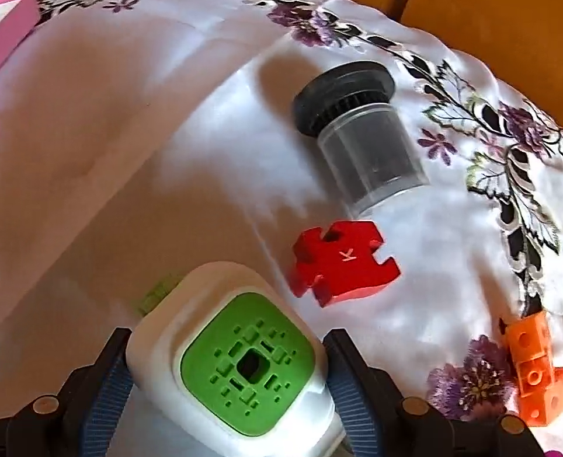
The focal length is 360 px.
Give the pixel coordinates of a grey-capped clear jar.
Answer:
[359,135]

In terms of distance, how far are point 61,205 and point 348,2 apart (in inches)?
12.15

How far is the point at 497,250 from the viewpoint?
0.611ft

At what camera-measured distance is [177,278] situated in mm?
134

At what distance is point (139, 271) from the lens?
137mm

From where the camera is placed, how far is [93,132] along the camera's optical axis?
6.44 inches

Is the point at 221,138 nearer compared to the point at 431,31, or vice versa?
the point at 221,138

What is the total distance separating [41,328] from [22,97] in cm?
14.5

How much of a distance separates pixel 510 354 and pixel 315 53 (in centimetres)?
22.4

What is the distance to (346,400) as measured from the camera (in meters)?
0.093

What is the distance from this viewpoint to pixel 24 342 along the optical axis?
10.9 centimetres

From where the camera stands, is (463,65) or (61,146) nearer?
(61,146)

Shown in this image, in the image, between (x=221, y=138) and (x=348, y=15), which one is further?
(x=348, y=15)

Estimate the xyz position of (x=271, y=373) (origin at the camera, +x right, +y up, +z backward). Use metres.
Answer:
(-0.002, -0.040, -0.094)

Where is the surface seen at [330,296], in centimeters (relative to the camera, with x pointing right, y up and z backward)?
(2.0, -2.7, -14.1)

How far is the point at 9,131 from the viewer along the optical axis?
0.152m

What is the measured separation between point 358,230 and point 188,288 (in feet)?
0.282

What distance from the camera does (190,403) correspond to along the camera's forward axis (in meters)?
0.083
